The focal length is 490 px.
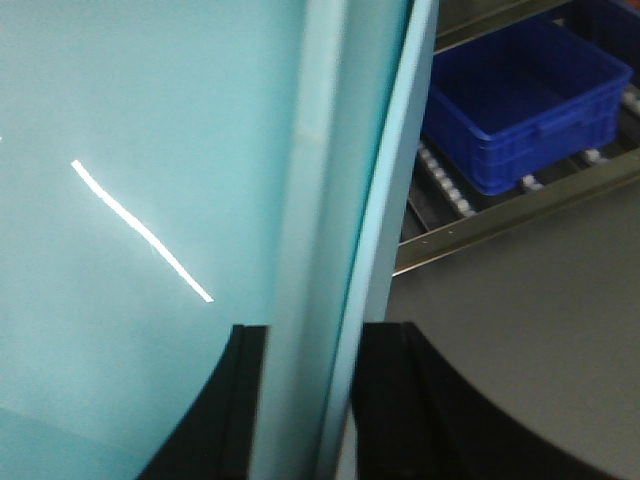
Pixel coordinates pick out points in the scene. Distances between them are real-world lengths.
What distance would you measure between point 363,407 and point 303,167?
1.70 inches

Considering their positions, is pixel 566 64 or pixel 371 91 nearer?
pixel 371 91

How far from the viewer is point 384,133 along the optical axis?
0.341 feet

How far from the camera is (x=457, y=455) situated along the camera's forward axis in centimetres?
6.7

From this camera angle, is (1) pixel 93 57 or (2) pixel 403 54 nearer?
(2) pixel 403 54

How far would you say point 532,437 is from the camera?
0.072 m

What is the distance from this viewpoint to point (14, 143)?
215 millimetres

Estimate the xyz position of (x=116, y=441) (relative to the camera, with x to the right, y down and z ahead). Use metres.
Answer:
(-0.087, 0.094, 0.215)

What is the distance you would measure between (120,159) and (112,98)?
0.025m

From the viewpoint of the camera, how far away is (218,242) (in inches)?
7.93

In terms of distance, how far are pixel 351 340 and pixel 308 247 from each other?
2.2 centimetres

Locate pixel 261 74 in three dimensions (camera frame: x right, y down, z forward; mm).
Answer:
(-22, -57, 186)

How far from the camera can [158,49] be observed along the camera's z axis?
0.635 feet

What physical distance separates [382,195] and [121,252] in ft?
0.480

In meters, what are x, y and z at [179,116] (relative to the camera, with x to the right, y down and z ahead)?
(-0.056, -0.043, 0.197)

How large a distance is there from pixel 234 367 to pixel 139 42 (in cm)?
15.1

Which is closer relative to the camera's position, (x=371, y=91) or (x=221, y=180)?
(x=371, y=91)

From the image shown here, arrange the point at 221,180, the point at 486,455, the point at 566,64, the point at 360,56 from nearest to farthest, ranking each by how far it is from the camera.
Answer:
the point at 486,455, the point at 360,56, the point at 221,180, the point at 566,64

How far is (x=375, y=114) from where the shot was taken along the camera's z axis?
101mm

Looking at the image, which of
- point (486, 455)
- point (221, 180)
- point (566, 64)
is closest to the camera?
point (486, 455)

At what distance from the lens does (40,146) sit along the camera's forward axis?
0.213 m

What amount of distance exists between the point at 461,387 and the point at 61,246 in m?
0.194

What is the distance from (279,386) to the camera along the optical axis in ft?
0.284
